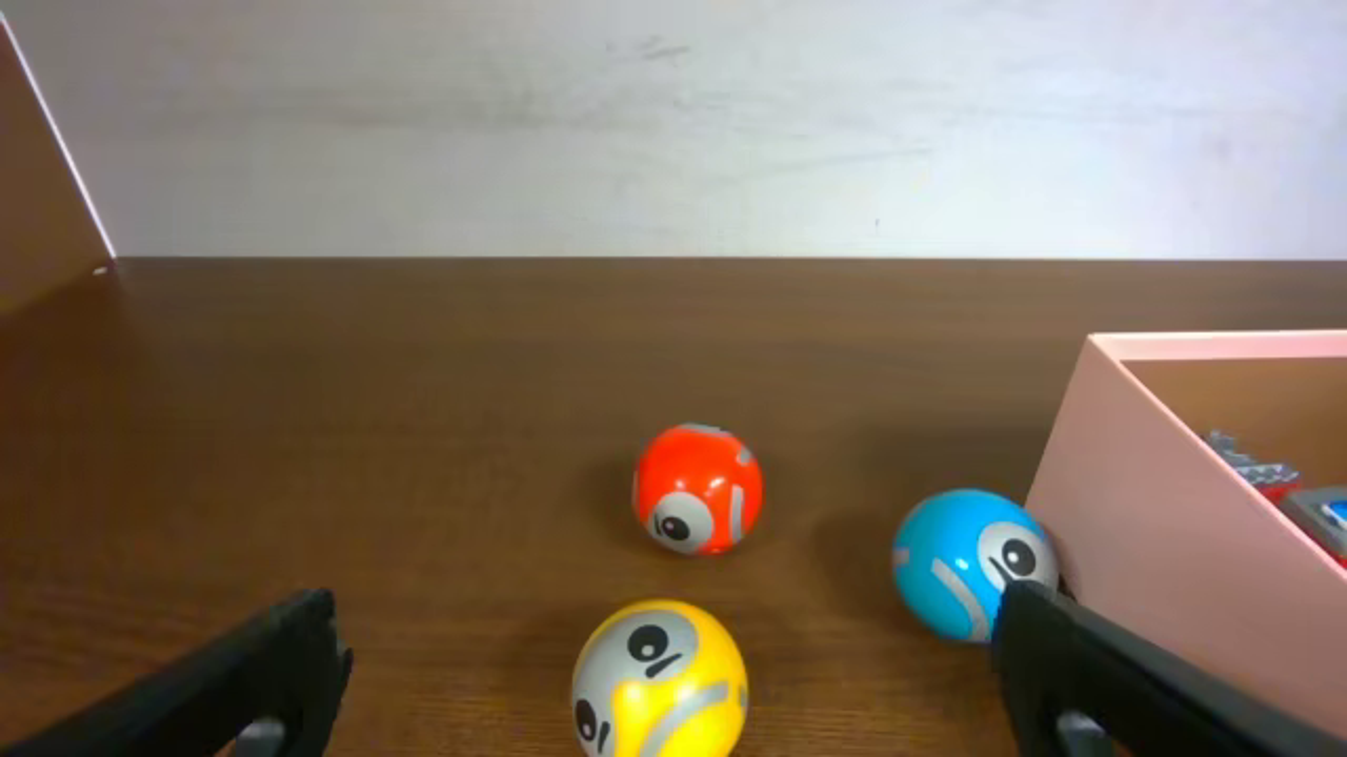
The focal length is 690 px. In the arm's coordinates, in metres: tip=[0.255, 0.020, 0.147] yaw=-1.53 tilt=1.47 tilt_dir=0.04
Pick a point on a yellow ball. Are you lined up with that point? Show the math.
Yellow ball: at (661, 676)
Going straight down, the gripper lands: below the image
Gap right in the image: about -0.004 m
Gap up in the image: about 0.062 m
Image right, in the arm's axes = (cos(yaw), sin(yaw)) = (cos(-1.53), sin(-1.53)) = (0.041, -0.999)
Image up, in the arm's axes = (-sin(yaw), cos(yaw)) = (0.999, 0.041)
Move = gap right * image right + gap up * image up = -0.004 * (0.041, -0.999) + 0.062 * (0.999, 0.041) = (0.062, 0.007) m
Target = tip + move = (0.255, 0.020) + (0.062, 0.007) = (0.317, 0.027) m
Distance to move = sqrt(0.062^2 + 0.007^2) = 0.062 m
Lined up (within 0.02 m)? 0.062 >= 0.02, so no
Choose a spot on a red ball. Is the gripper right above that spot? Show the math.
Red ball: at (699, 474)
Going straight down, the gripper lands: below the image
Gap right in the image: about 0.010 m
Gap up in the image: about 0.162 m
Image right, in the arm's axes = (cos(yaw), sin(yaw)) = (cos(-1.53), sin(-1.53)) = (0.041, -0.999)
Image up, in the arm's axes = (-sin(yaw), cos(yaw)) = (0.999, 0.041)
Move = gap right * image right + gap up * image up = 0.010 * (0.041, -0.999) + 0.162 * (0.999, 0.041) = (0.162, -0.003) m
Target = tip + move = (0.255, 0.020) + (0.162, -0.003) = (0.417, 0.017) m
Distance to move = sqrt(0.162^2 + (-0.003)^2) = 0.162 m
Lined up (within 0.02 m)? 0.162 >= 0.02, so no
